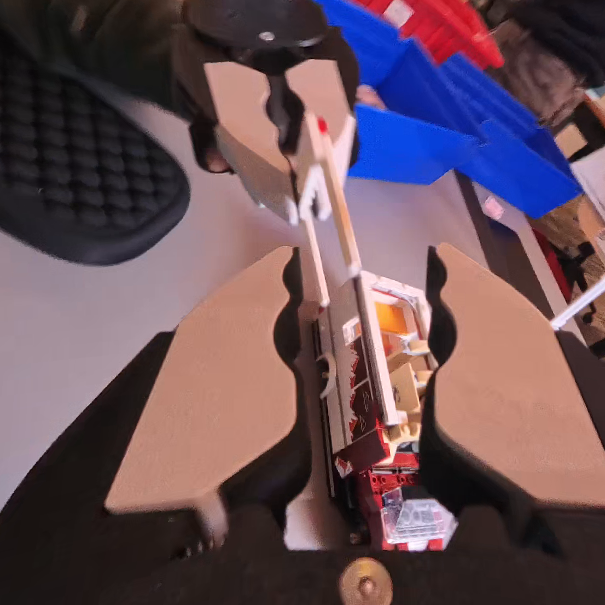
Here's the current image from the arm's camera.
Query: What's the distance to the brick model at [376, 378] from the camera position in m? Leave out the unit.
Result: 0.270
Query: How far away does point [530, 347] sit from the point where this was shot in m? Leave out the unit.
Result: 0.084
Query: From the camera's point of view, is point [520, 364] or point [420, 541] farther away?
Result: point [420, 541]
